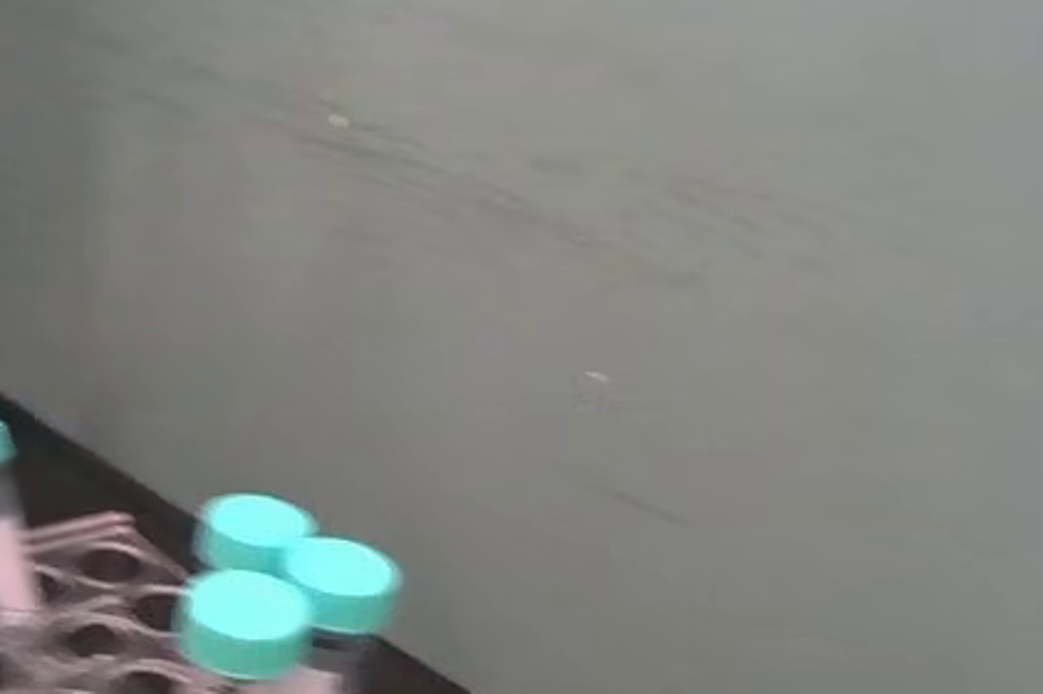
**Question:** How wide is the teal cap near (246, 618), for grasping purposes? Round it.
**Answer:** 0.03 m

